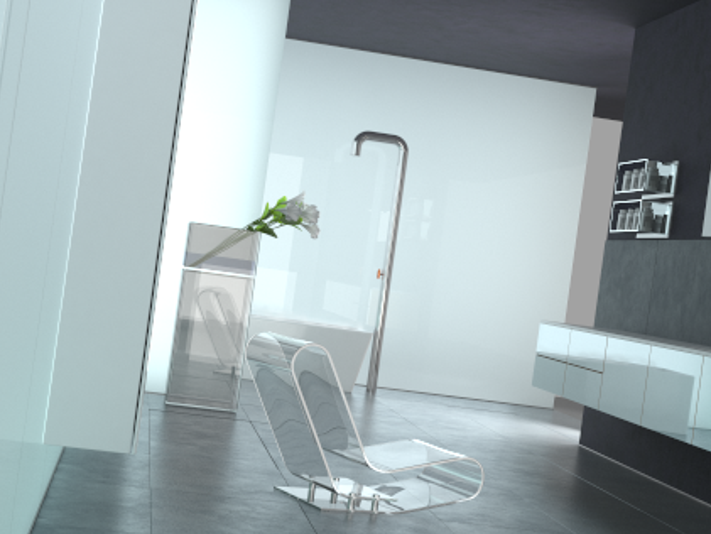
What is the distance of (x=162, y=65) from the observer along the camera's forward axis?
6480mm

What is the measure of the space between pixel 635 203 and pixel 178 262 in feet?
12.9

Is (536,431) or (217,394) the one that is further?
(536,431)

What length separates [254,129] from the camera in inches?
512

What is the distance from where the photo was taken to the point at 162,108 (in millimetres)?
6482

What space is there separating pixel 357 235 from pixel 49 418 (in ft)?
35.2

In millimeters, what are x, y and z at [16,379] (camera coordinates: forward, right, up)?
(4398, -991, -328)

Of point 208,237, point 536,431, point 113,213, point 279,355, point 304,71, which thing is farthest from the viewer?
point 304,71

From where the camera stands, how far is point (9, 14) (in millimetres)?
2910

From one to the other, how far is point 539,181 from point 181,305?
639 cm

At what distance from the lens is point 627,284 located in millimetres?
12657

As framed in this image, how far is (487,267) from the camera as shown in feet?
56.5

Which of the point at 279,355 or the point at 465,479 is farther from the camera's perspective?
the point at 465,479

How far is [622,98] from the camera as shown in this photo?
1807 cm

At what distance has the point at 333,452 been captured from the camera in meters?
8.36

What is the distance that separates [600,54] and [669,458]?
533cm

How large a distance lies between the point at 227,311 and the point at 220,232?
2.12 feet

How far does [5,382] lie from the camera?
404 centimetres

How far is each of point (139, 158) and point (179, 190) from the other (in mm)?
6483

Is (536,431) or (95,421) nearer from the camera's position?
(95,421)

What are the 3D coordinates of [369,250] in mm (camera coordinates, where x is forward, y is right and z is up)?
(17045, 157, 183)

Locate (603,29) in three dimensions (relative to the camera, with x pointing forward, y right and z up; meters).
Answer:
(13.72, 2.28, 2.18)

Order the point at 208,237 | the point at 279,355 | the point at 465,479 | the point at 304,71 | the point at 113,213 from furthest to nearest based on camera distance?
the point at 304,71, the point at 208,237, the point at 465,479, the point at 279,355, the point at 113,213
